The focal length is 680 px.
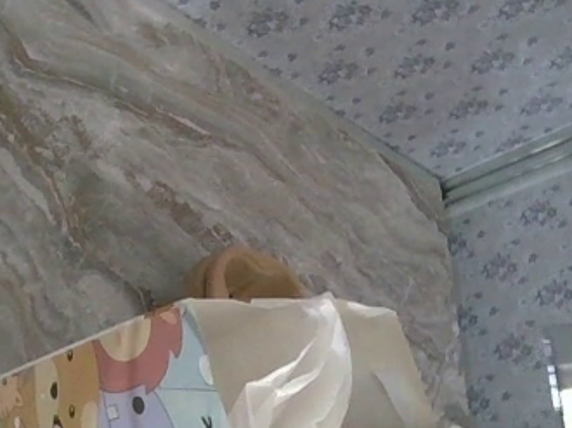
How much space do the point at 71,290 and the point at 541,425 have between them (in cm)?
62.7

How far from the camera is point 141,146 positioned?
1.946 feet

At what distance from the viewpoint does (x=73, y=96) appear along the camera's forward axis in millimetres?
555

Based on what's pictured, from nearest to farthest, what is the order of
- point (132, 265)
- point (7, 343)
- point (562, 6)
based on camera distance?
1. point (7, 343)
2. point (132, 265)
3. point (562, 6)

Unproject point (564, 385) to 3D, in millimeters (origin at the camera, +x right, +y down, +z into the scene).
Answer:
(77, 48, 197)

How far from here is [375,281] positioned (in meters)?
0.786

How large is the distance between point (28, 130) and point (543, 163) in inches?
27.77

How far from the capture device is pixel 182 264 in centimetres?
57.9

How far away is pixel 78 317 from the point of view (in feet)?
1.588

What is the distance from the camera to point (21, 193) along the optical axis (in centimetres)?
48.6

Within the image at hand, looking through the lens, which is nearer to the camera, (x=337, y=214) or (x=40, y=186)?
(x=40, y=186)

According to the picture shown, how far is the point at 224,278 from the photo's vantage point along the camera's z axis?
501 mm

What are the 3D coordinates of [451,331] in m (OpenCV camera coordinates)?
(0.205, 0.149, 0.874)

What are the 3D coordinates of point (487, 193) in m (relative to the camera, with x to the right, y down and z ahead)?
(0.285, -0.028, 1.016)

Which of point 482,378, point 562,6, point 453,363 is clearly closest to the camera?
point 562,6

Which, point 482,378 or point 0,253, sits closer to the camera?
point 0,253

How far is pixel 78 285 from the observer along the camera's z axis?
49.4 cm

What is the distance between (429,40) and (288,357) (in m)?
0.625

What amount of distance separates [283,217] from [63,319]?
11.34 inches

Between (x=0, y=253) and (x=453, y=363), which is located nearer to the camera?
(x=0, y=253)

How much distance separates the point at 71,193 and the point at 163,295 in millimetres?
112

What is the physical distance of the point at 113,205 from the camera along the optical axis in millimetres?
546

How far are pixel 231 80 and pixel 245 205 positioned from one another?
14.3cm
